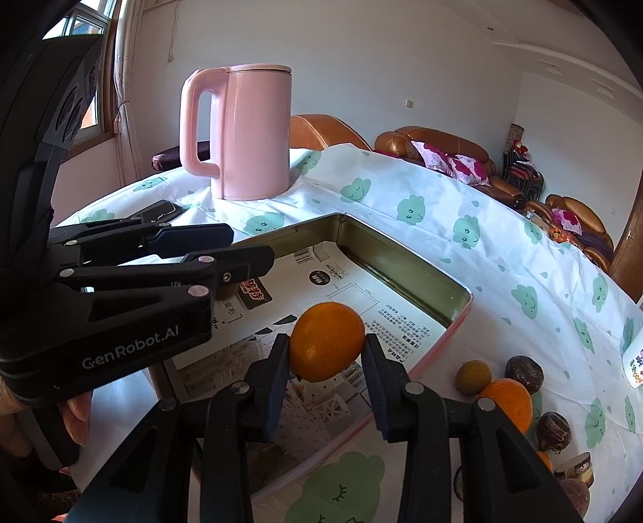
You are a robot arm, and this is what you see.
**Compute the norm of the vector from the surface at (503, 310) to the surface at (479, 266). Reply in plain English.**
Best guess: 7.8 cm.

**Please compute the straight-line distance between the tin tray at (458, 289) and the surface at (279, 386). Reply in plain English.**
It's about 15.1 cm.

**How far off is the tin tray at (458, 289) from whoever took this picture? Reply in plain English.**
Depth: 17.0 cm.

**Estimate, in the real 3D scene, the distance from the surface at (226, 236) to the surface at (422, 358). Reply in plain English.**
They're about 14.0 cm apart.

**Is the surface at (226, 236) less than 8 cm out from the lens? Yes or no?**
No.

**Depth of the surface at (188, 293) from the viewer? Reply in plain English.**
6.9 cm.

**I'm wondering how far the surface at (240, 167) is from the surface at (188, 293). Reply in plain English.**
About 31.9 cm apart.

